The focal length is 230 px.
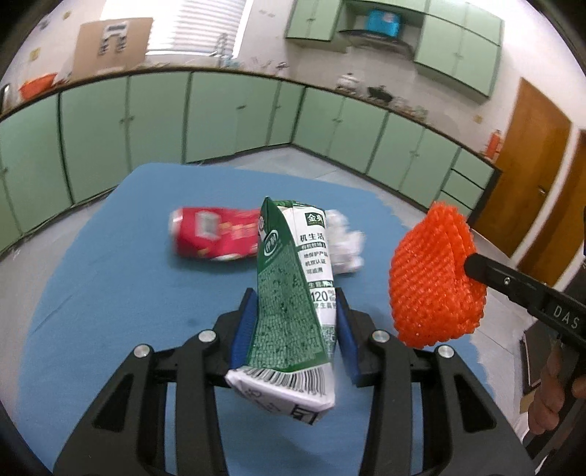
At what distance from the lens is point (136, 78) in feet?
2.47

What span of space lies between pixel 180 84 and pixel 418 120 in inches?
74.70

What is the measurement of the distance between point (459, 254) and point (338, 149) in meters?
2.21

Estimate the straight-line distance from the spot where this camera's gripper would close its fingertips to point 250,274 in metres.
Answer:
0.13

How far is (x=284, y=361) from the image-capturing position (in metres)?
0.09

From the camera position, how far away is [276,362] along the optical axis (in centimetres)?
8.5

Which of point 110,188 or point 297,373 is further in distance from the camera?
point 110,188

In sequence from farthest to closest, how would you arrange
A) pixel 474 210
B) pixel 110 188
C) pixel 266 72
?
pixel 266 72
pixel 474 210
pixel 110 188

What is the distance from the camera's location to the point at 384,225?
39.2 centimetres

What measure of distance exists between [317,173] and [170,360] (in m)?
2.00

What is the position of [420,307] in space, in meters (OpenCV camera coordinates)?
(0.089, 0.048, 0.138)

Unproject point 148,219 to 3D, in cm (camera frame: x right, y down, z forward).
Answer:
(-20.9, -2.8, 27.1)

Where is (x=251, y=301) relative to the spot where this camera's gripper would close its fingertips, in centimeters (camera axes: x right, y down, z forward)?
(-2.2, -0.3, -2.0)

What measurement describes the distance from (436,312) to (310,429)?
0.13m

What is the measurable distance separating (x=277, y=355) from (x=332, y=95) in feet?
7.74

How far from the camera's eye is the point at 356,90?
6.675ft

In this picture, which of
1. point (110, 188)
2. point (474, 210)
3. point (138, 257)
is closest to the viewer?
point (138, 257)

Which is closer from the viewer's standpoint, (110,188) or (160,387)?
(160,387)

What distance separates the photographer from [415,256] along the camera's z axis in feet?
0.53

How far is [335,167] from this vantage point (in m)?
2.20

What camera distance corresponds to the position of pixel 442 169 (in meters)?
1.61

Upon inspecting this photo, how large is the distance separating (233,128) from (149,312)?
1746mm

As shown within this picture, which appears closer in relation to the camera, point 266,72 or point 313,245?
point 313,245

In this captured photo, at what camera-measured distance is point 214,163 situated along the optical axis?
1670 millimetres

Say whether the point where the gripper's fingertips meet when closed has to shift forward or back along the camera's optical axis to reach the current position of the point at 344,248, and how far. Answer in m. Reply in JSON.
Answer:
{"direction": "forward", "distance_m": 0.107}

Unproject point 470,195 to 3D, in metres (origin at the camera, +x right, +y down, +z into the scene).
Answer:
(1.567, -0.398, 1.535)

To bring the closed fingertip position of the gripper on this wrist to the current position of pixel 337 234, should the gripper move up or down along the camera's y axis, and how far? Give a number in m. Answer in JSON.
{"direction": "up", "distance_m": 0.041}
